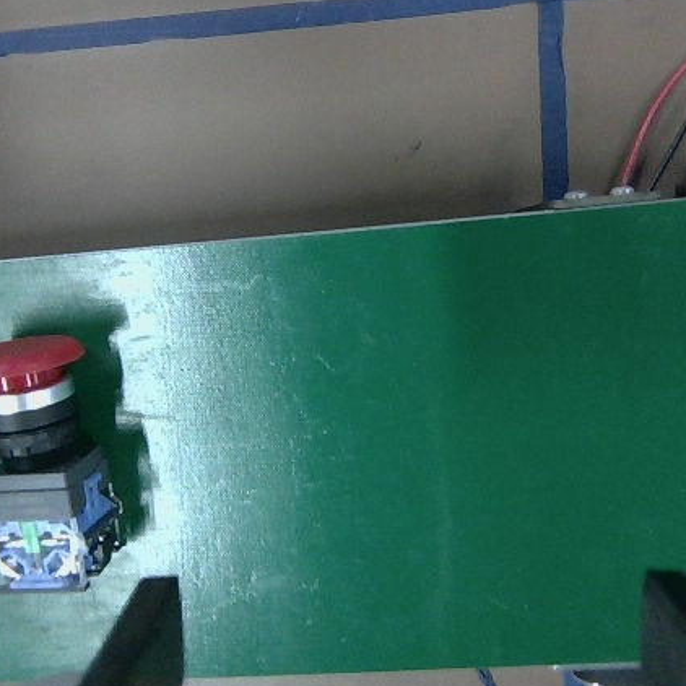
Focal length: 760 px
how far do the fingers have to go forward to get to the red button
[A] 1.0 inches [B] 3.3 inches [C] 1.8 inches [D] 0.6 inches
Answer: B
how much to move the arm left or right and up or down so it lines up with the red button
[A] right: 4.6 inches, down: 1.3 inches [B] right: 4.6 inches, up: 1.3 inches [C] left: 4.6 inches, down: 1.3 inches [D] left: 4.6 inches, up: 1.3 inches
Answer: D
